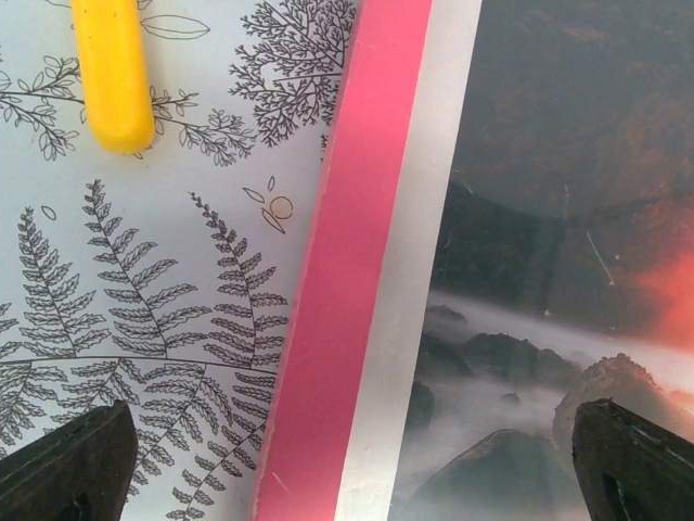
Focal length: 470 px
In the comparison between the point at (586, 180) and the point at (322, 306), the closer to the camera is the point at (322, 306).
In the comparison between the point at (97, 42) and the point at (253, 32), the closer to the camera is the point at (97, 42).
The point at (253, 32) and the point at (97, 42) sit about 5 centimeters from each other.
The estimated depth of the point at (488, 153) from the camera is 17 centimeters.
